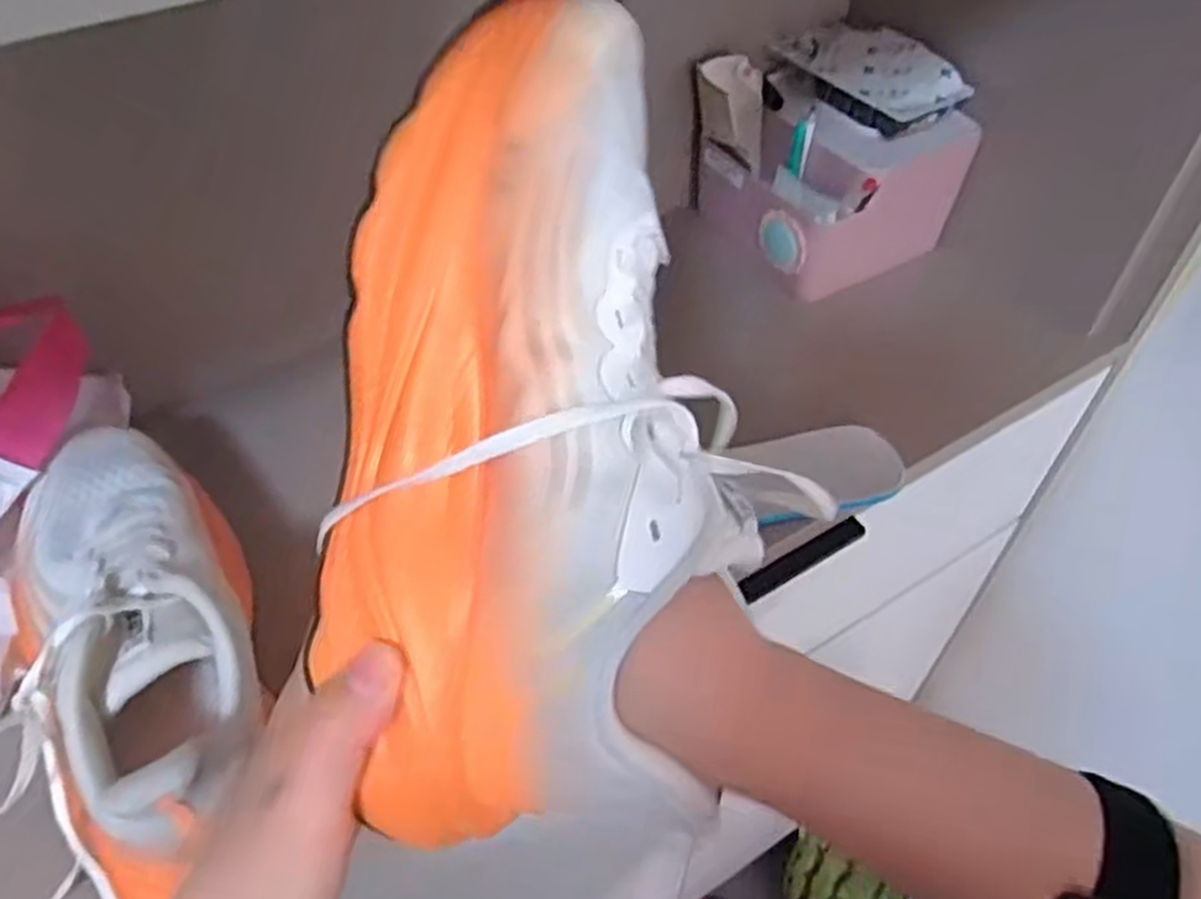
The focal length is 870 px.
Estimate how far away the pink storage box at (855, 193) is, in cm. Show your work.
Endpoints: (698, 156), (975, 156)
Real span ≈ 21.2 cm
Apparent span = 975 − 698 = 277 px
Depth = focal length × real span ÷ apparent span = 870 × 21.2 ÷ 277 = 66.6 cm
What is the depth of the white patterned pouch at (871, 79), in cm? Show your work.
Endpoints: (768, 47), (974, 92)
Real span ≈ 15.7 cm
Apparent span = √((974 − 768)² + (92 − 47)²) = 211 px
Depth = focal length × real span ÷ apparent span = 870 × 15.7 ÷ 211 = 64.7 cm
